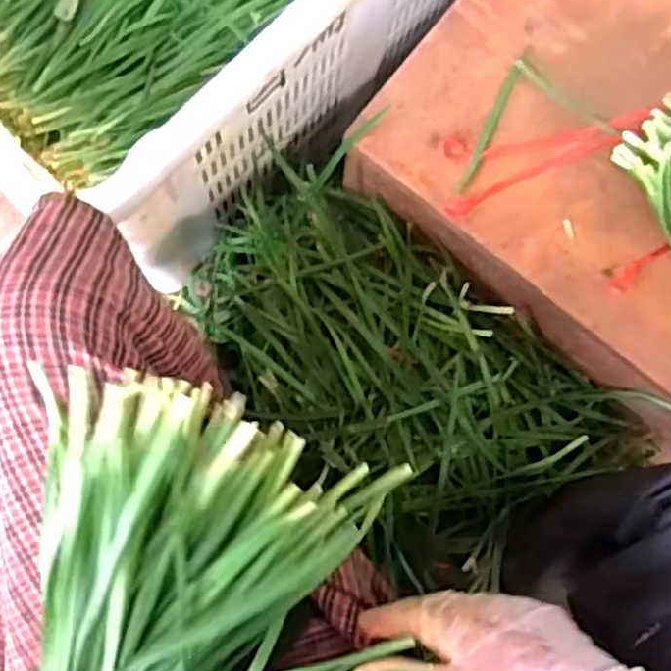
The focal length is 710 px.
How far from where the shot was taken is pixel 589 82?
0.642 meters

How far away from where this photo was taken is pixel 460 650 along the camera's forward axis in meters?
0.379

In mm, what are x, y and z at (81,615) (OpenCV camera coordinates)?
(-116, 129, 294)

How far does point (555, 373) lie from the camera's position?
0.736 metres

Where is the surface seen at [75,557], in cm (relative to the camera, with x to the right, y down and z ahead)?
(-11.7, 10.0, 29.1)

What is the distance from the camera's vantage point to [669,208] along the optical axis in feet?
1.922

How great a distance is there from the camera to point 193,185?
0.653 meters

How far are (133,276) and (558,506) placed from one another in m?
0.434

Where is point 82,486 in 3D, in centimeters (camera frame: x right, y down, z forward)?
(-10.9, 6.6, 28.5)

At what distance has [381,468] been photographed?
0.639 meters

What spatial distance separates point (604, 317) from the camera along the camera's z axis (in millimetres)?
613

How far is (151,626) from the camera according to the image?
308 millimetres

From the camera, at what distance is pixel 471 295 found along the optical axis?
0.710m
